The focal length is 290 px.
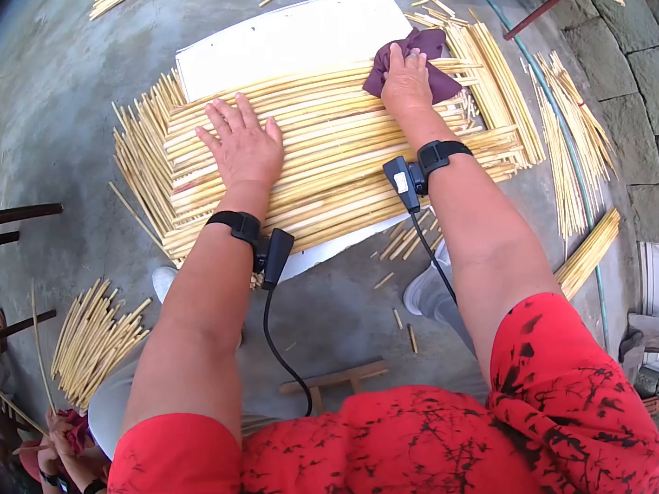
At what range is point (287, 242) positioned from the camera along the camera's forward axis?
0.344m

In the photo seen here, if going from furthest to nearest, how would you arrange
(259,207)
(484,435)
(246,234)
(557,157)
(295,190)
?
(557,157) > (295,190) > (259,207) > (246,234) > (484,435)

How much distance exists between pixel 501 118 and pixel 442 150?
0.580m

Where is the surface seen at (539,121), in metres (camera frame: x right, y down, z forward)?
(0.674, -0.422, 0.683)

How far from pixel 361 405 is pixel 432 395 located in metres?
0.065

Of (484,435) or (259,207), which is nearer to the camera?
(484,435)

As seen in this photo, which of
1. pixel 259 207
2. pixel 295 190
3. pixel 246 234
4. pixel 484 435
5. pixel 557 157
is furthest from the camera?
pixel 557 157

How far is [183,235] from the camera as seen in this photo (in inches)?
14.32

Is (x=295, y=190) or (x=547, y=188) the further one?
(x=547, y=188)

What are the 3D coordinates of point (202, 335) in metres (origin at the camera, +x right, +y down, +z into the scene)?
(-0.101, 0.068, 0.200)

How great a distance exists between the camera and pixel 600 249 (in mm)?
724

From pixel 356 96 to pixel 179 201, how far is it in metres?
0.300

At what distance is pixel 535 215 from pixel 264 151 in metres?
0.817

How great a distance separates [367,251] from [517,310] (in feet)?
1.623

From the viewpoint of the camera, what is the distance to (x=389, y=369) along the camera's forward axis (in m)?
0.704

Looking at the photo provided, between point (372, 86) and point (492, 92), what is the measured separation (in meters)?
0.525

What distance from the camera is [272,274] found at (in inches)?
12.43

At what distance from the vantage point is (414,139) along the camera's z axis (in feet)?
1.020

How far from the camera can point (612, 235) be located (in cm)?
73.7

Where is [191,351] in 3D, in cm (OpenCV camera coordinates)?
(-10.5, 7.6, 18.5)

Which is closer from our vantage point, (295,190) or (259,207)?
(259,207)

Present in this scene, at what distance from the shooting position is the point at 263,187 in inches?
13.24

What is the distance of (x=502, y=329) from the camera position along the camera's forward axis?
18.3 cm
